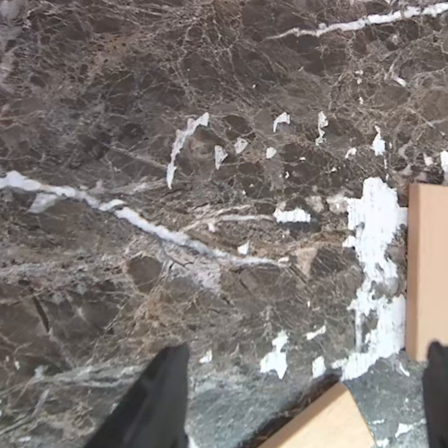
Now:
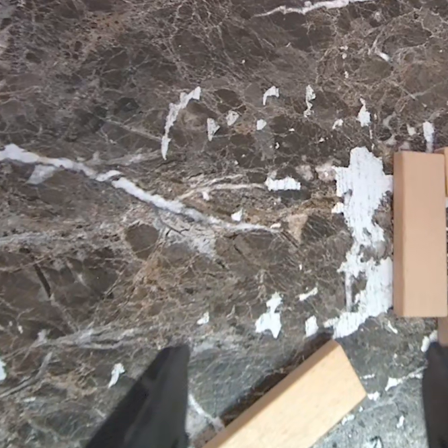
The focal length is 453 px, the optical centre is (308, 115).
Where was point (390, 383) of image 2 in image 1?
[400, 429]
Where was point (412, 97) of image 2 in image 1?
[429, 125]
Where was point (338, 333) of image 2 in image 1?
[346, 375]
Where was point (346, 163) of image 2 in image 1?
[358, 195]
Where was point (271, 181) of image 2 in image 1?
[280, 213]
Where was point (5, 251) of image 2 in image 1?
[3, 283]
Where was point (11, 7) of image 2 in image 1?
[17, 28]
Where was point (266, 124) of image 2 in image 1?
[276, 152]
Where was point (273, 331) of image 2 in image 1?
[278, 371]
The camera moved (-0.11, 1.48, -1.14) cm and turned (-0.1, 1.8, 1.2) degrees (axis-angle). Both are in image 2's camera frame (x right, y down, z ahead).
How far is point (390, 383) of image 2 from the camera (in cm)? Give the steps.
In image 1: (400, 429)
Lens distortion: small, but non-square pixels can throw off triangulation
Estimated depth ≈ 25.9 cm
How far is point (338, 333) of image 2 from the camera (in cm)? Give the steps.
In image 1: (346, 375)
Lens distortion: small, but non-square pixels can throw off triangulation
Estimated depth ≈ 25.6 cm
